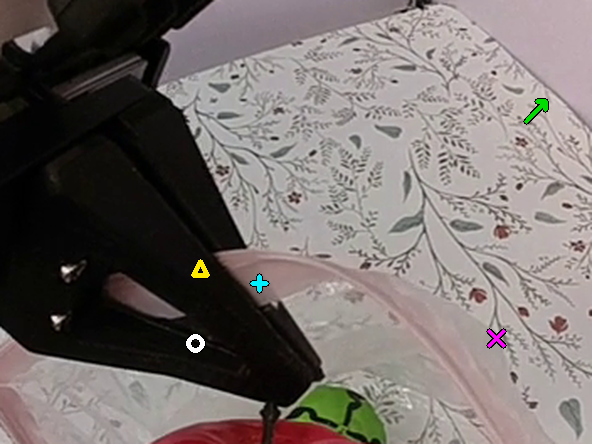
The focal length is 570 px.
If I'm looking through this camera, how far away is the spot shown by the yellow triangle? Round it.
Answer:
Approximately 5 inches
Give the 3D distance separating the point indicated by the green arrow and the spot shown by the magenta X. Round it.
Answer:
Approximately 13 inches
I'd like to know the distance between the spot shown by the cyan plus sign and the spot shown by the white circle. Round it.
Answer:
Approximately 1 inch
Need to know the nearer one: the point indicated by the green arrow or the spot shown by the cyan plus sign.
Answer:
The spot shown by the cyan plus sign
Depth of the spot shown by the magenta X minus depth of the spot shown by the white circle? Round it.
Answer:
Approximately 12 inches
